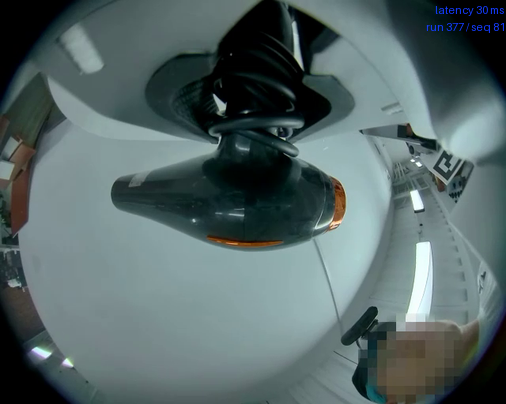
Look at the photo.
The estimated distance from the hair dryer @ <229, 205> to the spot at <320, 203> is 6.6cm.
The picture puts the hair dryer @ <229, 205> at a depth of 7.2cm.
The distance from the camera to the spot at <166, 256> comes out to 35.5cm.
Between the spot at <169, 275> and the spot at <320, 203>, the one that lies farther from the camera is the spot at <169, 275>.
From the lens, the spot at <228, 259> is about 43.4cm away.
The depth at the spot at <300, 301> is 49.6cm.
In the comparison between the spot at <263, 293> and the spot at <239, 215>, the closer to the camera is the spot at <239, 215>.
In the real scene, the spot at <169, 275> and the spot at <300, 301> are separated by 62.6cm, point to point.
